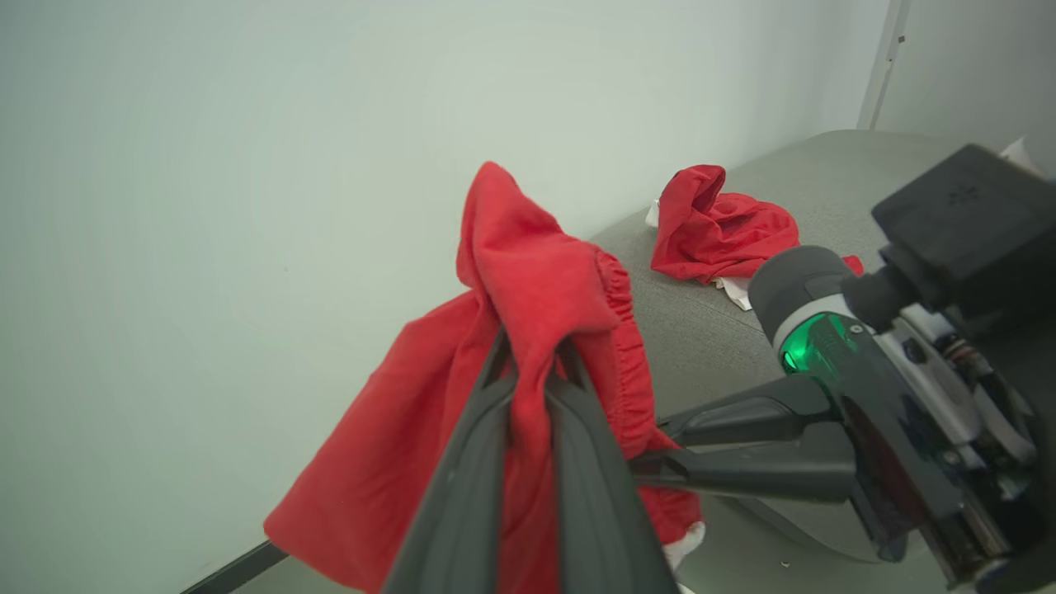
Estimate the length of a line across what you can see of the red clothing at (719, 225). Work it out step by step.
Real span ≈ 16.3 cm
Opposite edges: (659, 217), (797, 236)
Span in the image = sqrt((797 - 659)^2 + (236 - 217)^2) = 139 px
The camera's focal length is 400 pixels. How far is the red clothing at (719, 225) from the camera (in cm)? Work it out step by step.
Distance = focal length * real span / span in the image = 400 * 16.3 / 139 = 46.9 cm
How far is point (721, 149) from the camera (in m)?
0.92
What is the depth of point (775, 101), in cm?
98.3
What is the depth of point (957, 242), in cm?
10.6
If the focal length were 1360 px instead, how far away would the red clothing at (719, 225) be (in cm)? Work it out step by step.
Distance = focal length * real span / span in the image = 1360 * 16.3 / 139 = 159.5 cm
